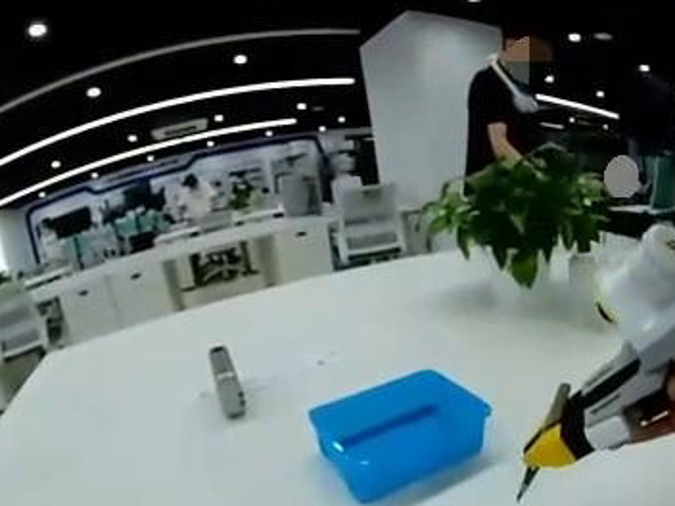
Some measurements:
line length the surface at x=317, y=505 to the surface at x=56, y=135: 525cm.
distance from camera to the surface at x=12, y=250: 513cm.
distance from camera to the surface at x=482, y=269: 111cm.
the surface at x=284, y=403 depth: 53cm.
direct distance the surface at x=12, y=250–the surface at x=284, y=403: 695cm.
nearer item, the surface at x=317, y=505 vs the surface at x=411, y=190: The surface at x=317, y=505.
